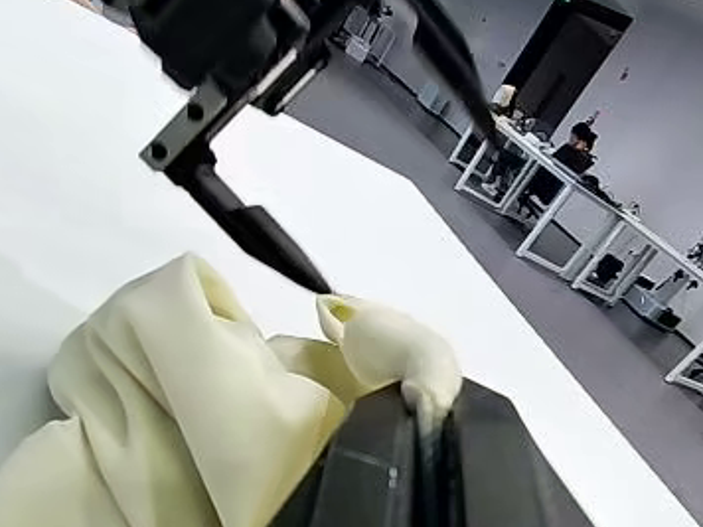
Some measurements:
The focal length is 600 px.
Query: What's the z-distance of the point at column 107, row 492 from the camera?
1: 37.7 cm 2: 17.6 cm
Result: 2
Query: Give me the range from the camera to the point at column 198, row 22.
1: 34.4 cm 2: 54.9 cm 3: 13.5 cm 4: 21.5 cm
Result: 4
Query: Which one is more in the foreground, the point at column 36, row 419 or the point at column 395, row 407?
1: the point at column 36, row 419 2: the point at column 395, row 407
Result: 2
Query: How far from the camera would you say the point at column 91, row 502 is?
1: 36.4 cm 2: 76.4 cm 3: 17.4 cm
Result: 3
Query: Checking: how far is the point at column 48, row 435 from my camera right now?
1: 28.0 cm 2: 41.5 cm 3: 18.8 cm 4: 12.7 cm
Result: 3
Query: distance from camera to the point at column 395, row 364?
1: 6.3 cm 2: 9.0 cm
Result: 2
Query: Estimate the real-world distance between the point at column 91, row 502 and the point at column 395, row 364.
1: 12.7 cm 2: 20.6 cm
Result: 1
